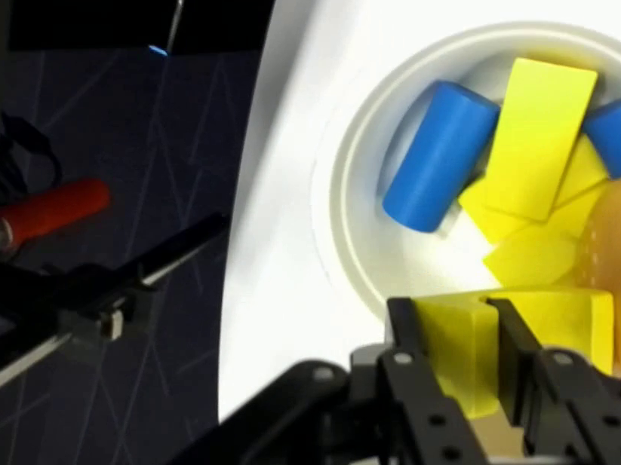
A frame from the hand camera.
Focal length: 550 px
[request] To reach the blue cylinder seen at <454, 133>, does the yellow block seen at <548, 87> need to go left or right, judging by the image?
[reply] left
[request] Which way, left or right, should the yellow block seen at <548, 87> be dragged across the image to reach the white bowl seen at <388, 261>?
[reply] left
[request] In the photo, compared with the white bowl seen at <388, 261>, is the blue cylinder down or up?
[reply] up
